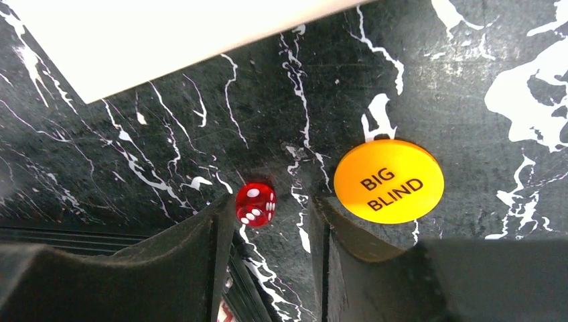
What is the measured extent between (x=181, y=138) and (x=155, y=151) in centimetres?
2.3

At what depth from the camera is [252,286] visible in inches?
8.53

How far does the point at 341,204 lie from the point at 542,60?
98 mm

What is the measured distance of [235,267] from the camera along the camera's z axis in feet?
0.64

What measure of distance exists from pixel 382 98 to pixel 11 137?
24.2 cm

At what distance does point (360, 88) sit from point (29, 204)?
11.65 inches

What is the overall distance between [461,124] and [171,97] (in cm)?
12.9

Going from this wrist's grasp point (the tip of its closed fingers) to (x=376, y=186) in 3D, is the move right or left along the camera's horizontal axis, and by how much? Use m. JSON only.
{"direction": "right", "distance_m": 0.051}

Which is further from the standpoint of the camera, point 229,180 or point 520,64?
point 229,180

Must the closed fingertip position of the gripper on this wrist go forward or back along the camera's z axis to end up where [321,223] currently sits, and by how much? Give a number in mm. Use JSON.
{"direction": "back", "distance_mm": 50}

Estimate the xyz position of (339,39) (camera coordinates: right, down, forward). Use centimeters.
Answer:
(2.0, -4.5, 10.6)

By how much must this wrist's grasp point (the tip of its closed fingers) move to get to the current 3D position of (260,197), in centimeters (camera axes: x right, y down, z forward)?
(-0.5, 0.0, 0.5)

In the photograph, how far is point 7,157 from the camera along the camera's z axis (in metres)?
0.22

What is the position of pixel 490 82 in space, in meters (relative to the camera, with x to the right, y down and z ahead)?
(0.072, -0.028, 0.101)

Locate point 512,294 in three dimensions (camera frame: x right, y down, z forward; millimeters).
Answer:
(25, 14, 31)

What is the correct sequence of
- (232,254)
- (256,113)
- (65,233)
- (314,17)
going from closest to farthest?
(314,17), (256,113), (232,254), (65,233)

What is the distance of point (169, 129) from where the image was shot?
15.5cm

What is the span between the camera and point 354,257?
0.06m

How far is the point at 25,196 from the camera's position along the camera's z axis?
0.24 metres

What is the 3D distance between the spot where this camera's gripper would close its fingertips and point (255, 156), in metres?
0.02

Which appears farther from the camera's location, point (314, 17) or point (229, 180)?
point (229, 180)

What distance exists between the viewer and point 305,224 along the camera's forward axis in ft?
0.56

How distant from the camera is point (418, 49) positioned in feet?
0.33

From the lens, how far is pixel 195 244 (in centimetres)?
8.5

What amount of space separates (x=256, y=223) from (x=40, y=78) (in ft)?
0.47

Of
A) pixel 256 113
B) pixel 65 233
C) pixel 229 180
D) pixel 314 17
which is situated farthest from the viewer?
pixel 65 233

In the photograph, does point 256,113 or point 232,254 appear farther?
point 232,254
